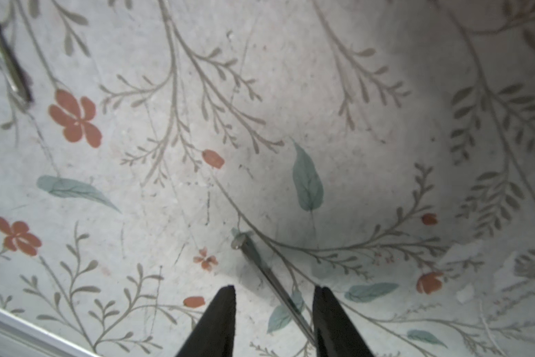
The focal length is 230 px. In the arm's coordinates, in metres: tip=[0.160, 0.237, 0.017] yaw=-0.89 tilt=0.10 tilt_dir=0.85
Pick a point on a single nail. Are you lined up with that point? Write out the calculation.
Single nail: at (267, 272)
Going straight down, the gripper lands at: (279, 276)
Error right in the image ≈ -0.005 m
Error up in the image ≈ 0.003 m
Image right, in the arm's axes = (cos(yaw), sin(yaw)) = (cos(-0.89), sin(-0.89)) = (0.629, -0.777)
Image up, in the arm's axes = (-sin(yaw), cos(yaw)) = (0.777, 0.629)
Move = error right × image right + error up × image up = -0.005 × (0.629, -0.777) + 0.003 × (0.777, 0.629) = (-0.001, 0.006) m
Target = tip + move = (0.160, 0.237) + (-0.001, 0.006) = (0.159, 0.243) m
Distance to move = √((-0.001)² + 0.006²) = 0.006 m
Lined up (within 0.02 m)? 0.006 < 0.02, so yes
